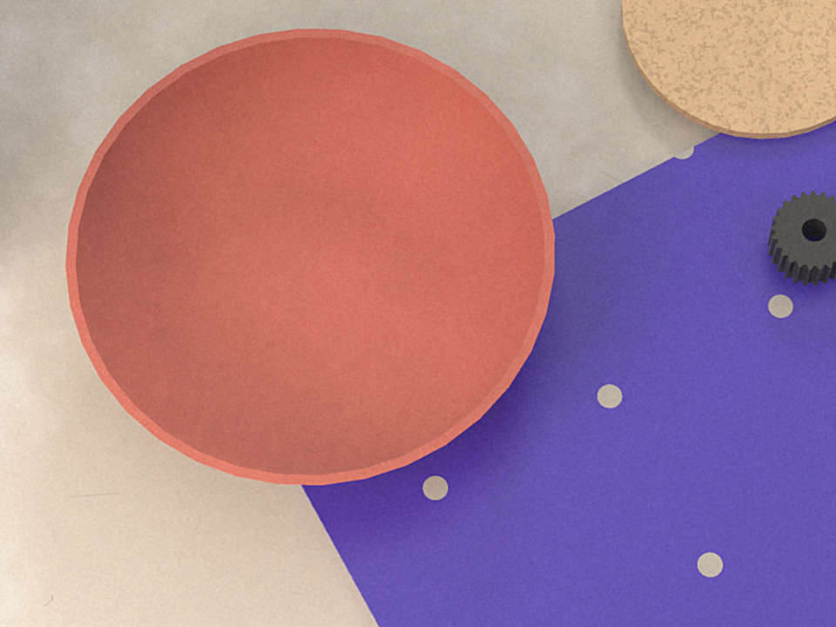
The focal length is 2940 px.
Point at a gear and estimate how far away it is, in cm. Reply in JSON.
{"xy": [794, 244], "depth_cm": 88.8}
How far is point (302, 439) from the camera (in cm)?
87.4
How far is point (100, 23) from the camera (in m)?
0.937
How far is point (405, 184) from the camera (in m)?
0.906
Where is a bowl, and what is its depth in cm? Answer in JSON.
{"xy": [310, 256], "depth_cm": 90.1}
